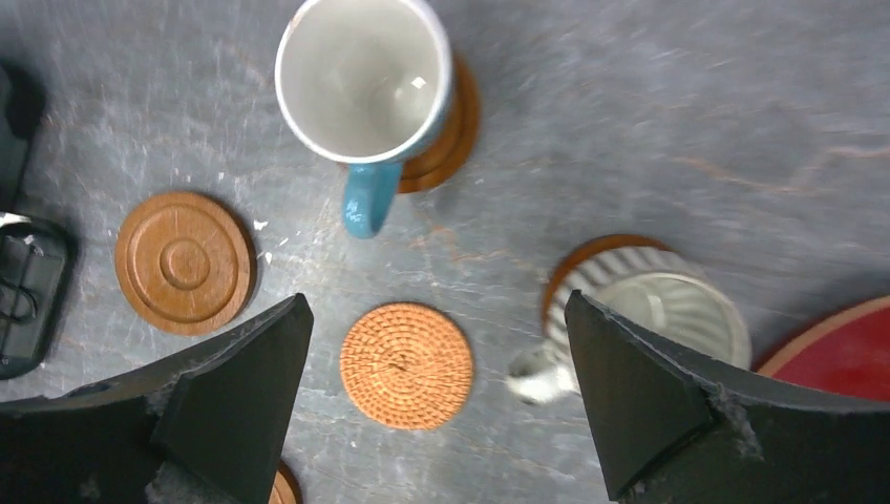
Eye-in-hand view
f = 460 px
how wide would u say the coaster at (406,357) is 9.8 cm
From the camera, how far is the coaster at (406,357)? 33.3 cm
